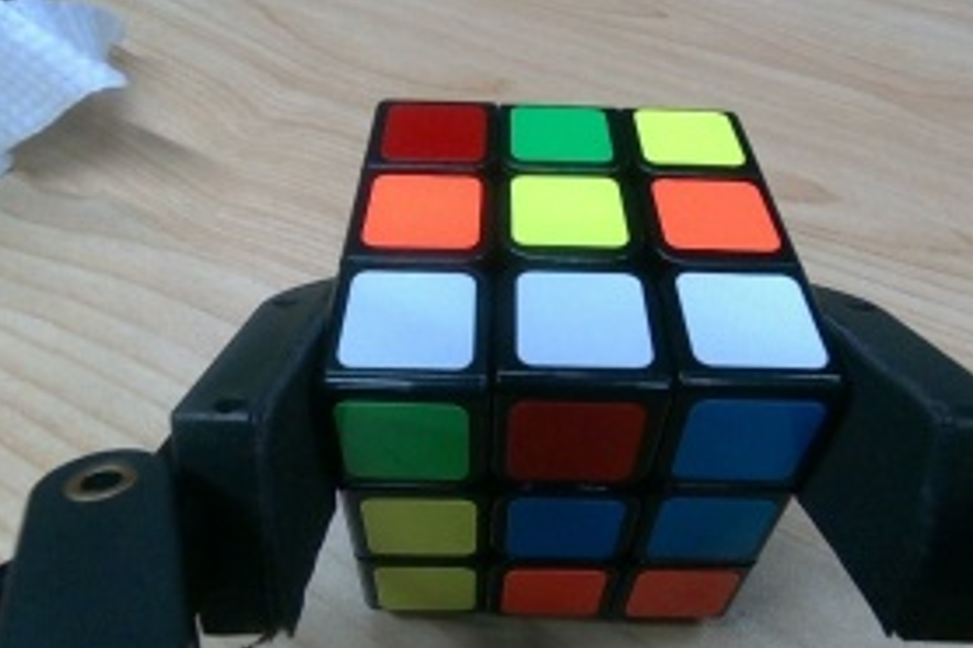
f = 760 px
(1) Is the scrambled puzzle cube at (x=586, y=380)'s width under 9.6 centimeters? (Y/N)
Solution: Y
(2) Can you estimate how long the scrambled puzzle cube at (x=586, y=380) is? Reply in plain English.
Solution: Tip to tip, the scrambled puzzle cube at (x=586, y=380) measures about 7 centimeters.
